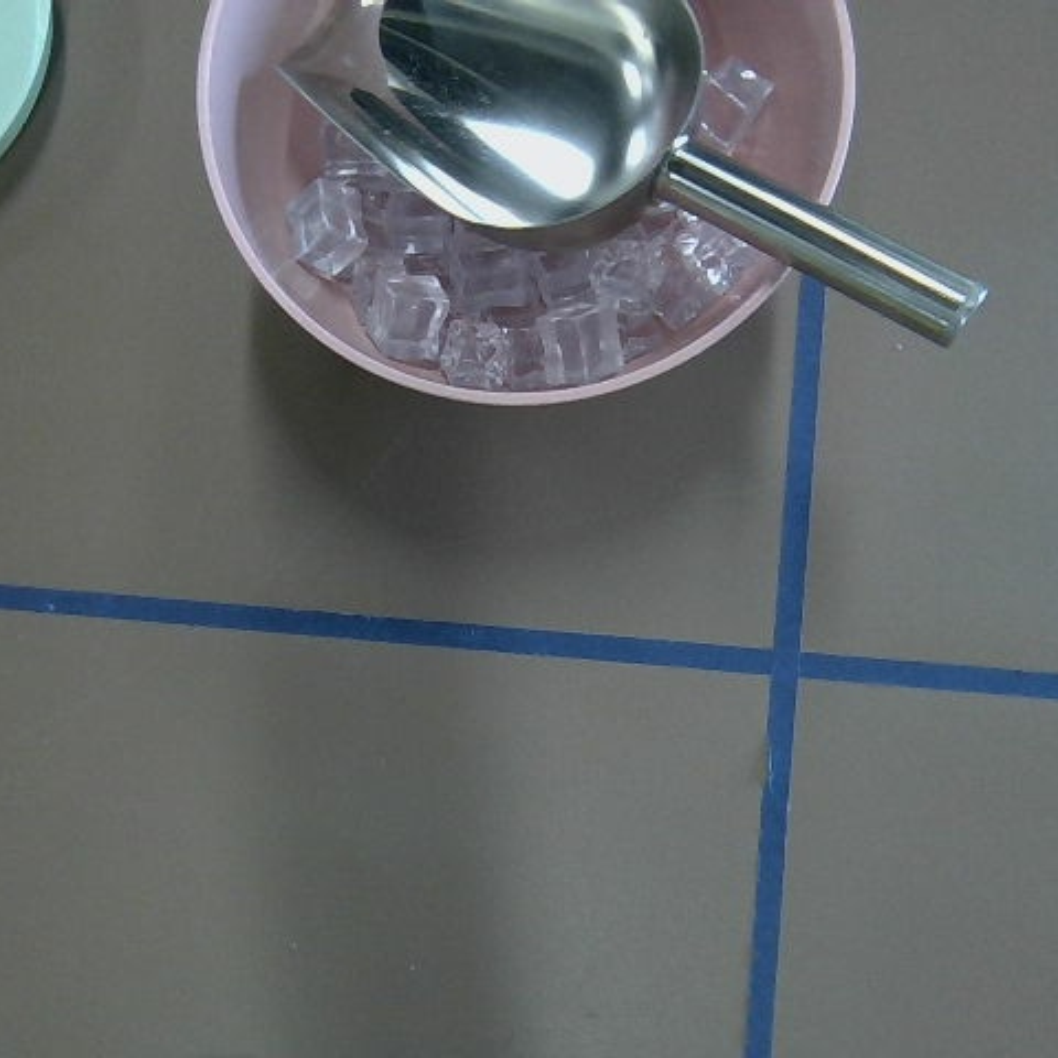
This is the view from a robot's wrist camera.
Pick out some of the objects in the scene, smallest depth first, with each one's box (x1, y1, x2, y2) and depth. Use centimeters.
- metal ice scoop: [280, 0, 987, 344]; 30.4 cm
- clear ice cube: [674, 214, 765, 293]; 34.3 cm
- clear ice cube: [617, 304, 668, 361]; 34.3 cm
- clear ice cube: [650, 247, 723, 331]; 34.3 cm
- clear ice cube: [591, 238, 659, 306]; 34.5 cm
- clear ice cube: [536, 300, 624, 388]; 34.6 cm
- clear ice cube: [531, 249, 593, 304]; 34.6 cm
- pink bowl: [198, 0, 855, 406]; 34.9 cm
- clear ice cube: [635, 203, 681, 242]; 34.9 cm
- clear ice cube: [503, 322, 549, 392]; 35.0 cm
- clear ice cube: [697, 57, 774, 152]; 35.2 cm
- clear ice cube: [366, 267, 450, 366]; 35.3 cm
- clear ice cube: [441, 317, 511, 390]; 35.3 cm
- clear ice cube: [287, 176, 368, 278]; 35.4 cm
- clear ice cube: [346, 249, 406, 322]; 35.4 cm
- clear ice cube: [450, 242, 538, 317]; 35.6 cm
- clear ice cube: [450, 220, 509, 256]; 35.8 cm
- clear ice cube: [379, 187, 454, 256]; 35.9 cm
- clear ice cube: [322, 121, 397, 185]; 36.0 cm

